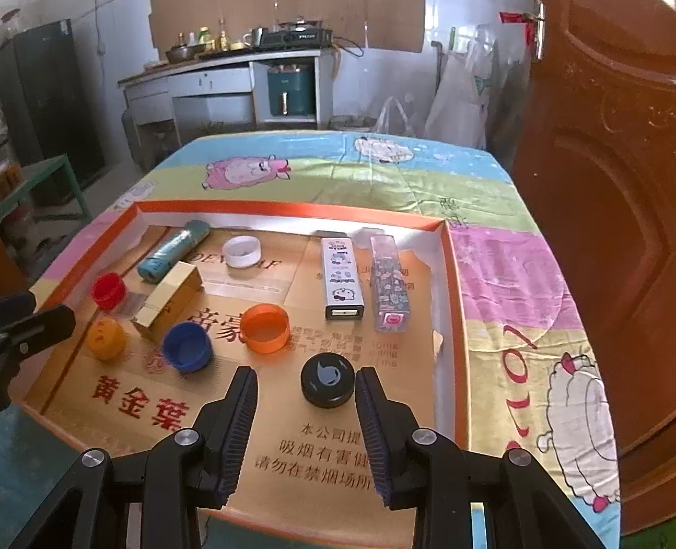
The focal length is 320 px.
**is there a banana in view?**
No, no banana.

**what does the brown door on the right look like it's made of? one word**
Wood

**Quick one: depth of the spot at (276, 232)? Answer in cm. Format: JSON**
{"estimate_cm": 28.2}

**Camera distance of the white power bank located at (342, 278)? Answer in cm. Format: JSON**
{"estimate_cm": 22.2}

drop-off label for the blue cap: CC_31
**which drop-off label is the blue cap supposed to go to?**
The blue cap goes to CC_31.

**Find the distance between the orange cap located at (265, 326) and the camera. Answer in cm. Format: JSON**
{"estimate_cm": 19.3}

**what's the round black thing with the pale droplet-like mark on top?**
It looks like a black bottle cap or lid.

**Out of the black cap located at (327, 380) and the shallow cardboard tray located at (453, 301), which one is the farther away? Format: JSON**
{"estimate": "shallow cardboard tray"}

